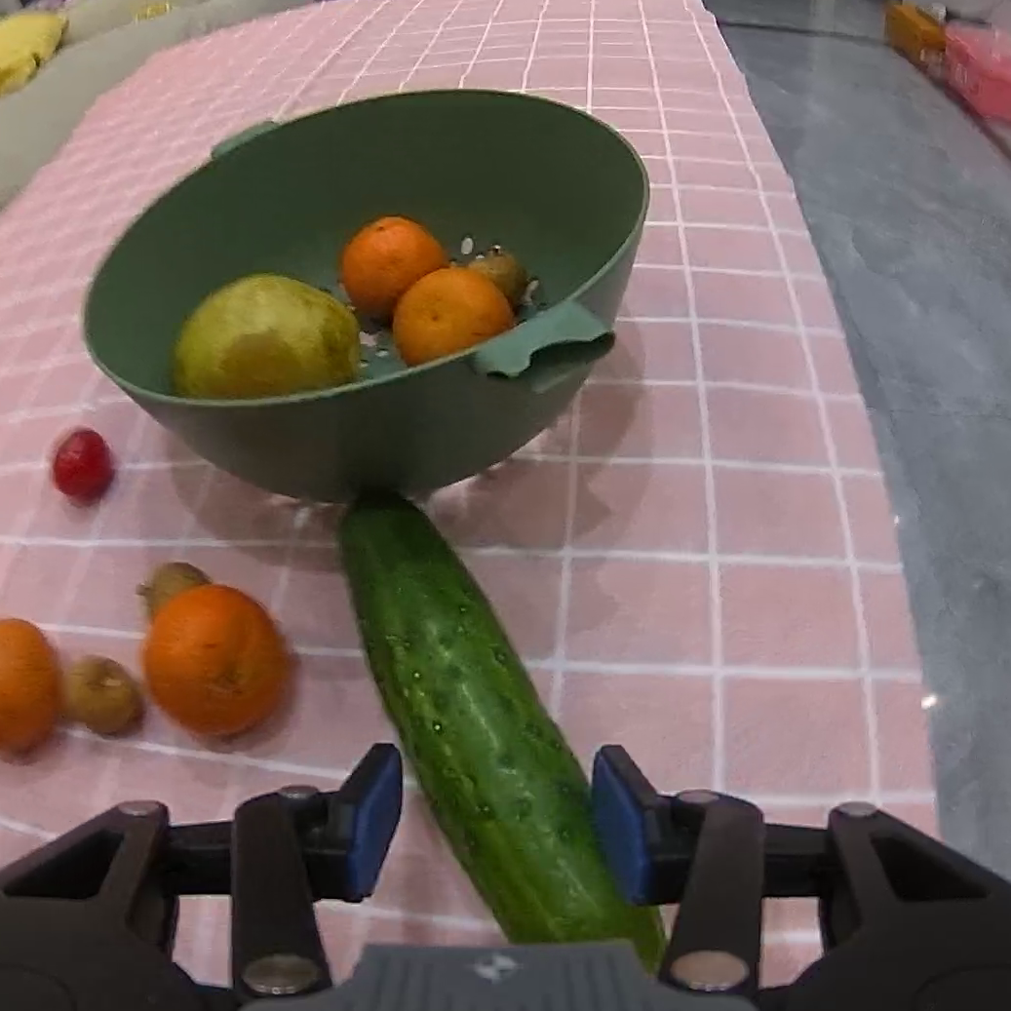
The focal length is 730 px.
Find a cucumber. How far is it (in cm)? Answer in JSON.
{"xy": [499, 775], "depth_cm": 16.3}
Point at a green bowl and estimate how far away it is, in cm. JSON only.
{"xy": [532, 176], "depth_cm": 26.5}
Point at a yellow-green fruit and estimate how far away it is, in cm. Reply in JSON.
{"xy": [266, 335], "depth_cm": 22.2}
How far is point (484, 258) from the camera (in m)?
0.28
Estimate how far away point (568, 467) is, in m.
0.25
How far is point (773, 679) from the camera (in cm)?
20.2
